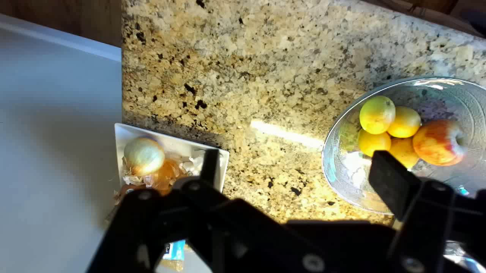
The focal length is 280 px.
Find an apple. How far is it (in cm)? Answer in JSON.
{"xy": [437, 144], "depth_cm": 46.7}
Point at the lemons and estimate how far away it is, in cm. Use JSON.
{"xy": [404, 122], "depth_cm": 49.4}
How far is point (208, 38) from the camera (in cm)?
52.4
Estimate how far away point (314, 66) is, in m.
0.521
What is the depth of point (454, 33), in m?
0.457
